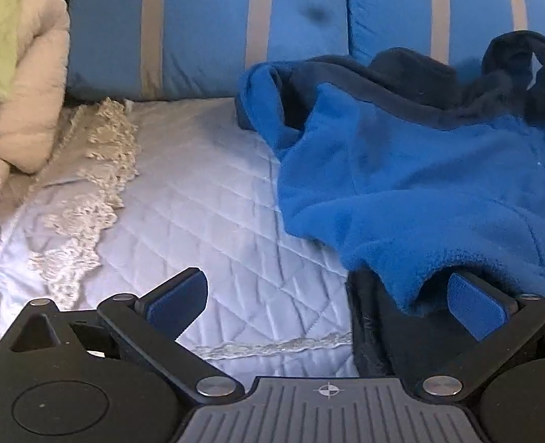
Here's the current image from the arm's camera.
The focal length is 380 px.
Question: Need depth of the surface at 82,290 from the camera. Measure in mm. Answer in a sentence.
Answer: The z-distance from the camera to the surface at 82,290 is 347 mm.

Question: Estimate the camera's range to the surface at 22,225. Measure in mm. Tell me briefly.
Answer: The depth of the surface at 22,225 is 417 mm.

Question: Check whether the distance from the camera to the surface at 66,156 is below 300 mm. (yes/no)
Answer: No

Question: Compare the depth of the surface at 250,72 and the surface at 190,113. Which is farther? Answer in a sentence.
Answer: Comparing how far the surface at 250,72 and the surface at 190,113 are from the camera, the farther is the surface at 190,113.

